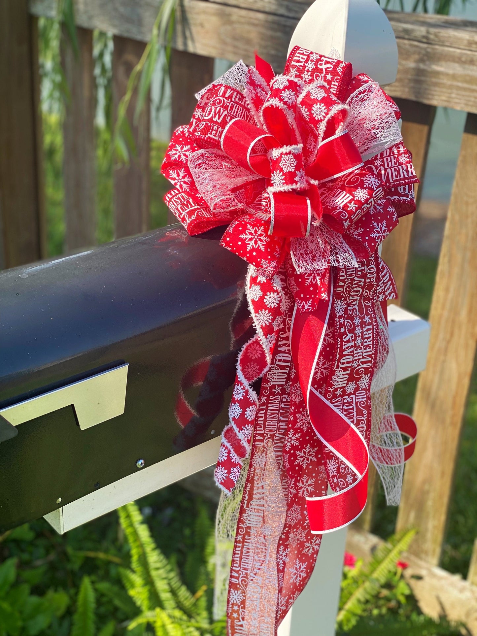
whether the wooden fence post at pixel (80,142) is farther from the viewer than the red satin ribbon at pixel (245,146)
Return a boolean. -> True
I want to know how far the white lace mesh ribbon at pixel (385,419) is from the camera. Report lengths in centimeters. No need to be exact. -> 140
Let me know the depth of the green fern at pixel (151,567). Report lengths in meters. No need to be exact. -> 2.13
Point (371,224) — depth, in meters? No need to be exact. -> 1.23
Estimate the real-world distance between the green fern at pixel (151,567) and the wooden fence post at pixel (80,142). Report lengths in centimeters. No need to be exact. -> 122
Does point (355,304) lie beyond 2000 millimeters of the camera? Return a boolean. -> False
